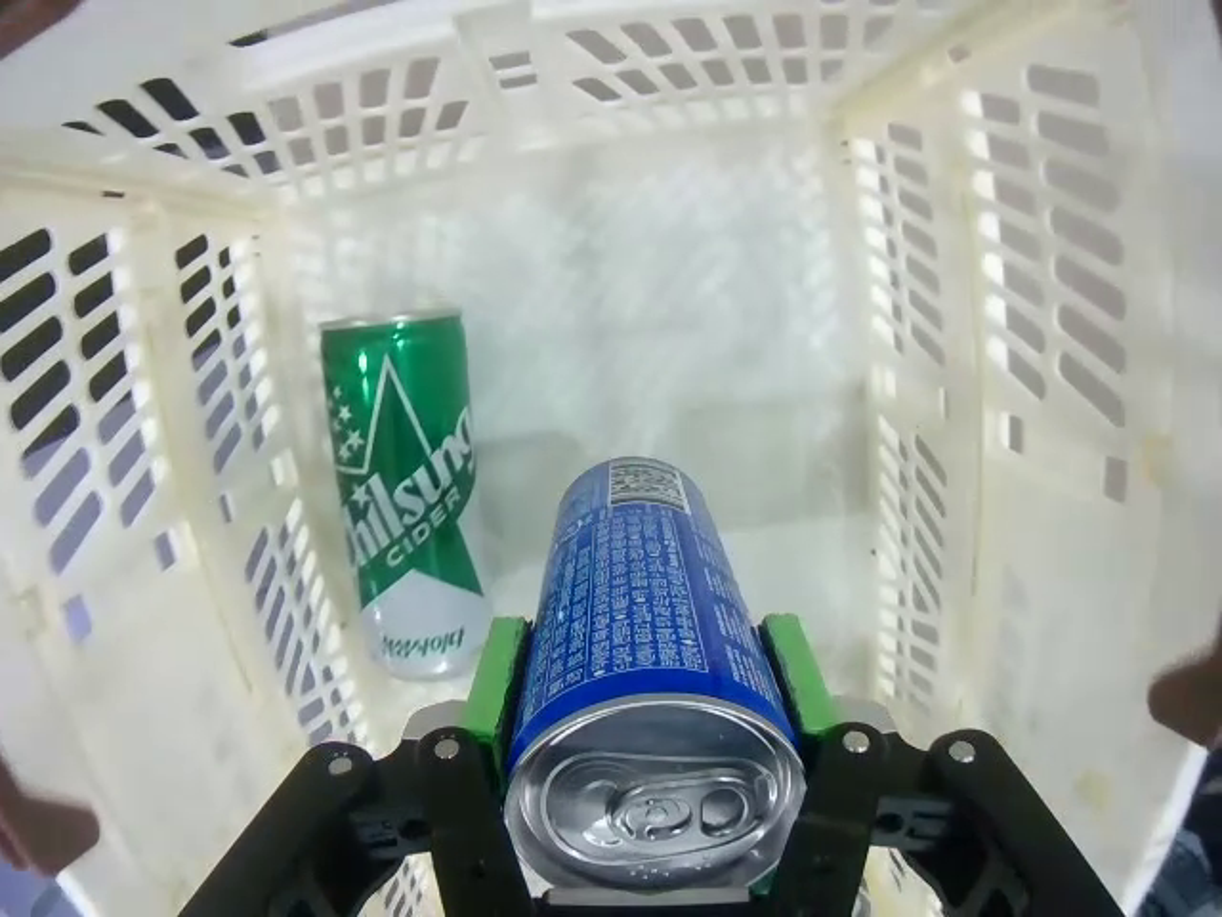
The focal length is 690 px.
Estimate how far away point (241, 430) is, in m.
0.22
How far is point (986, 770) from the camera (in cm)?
8.7
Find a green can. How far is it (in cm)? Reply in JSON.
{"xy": [405, 488], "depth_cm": 22.5}
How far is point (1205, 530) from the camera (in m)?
0.09
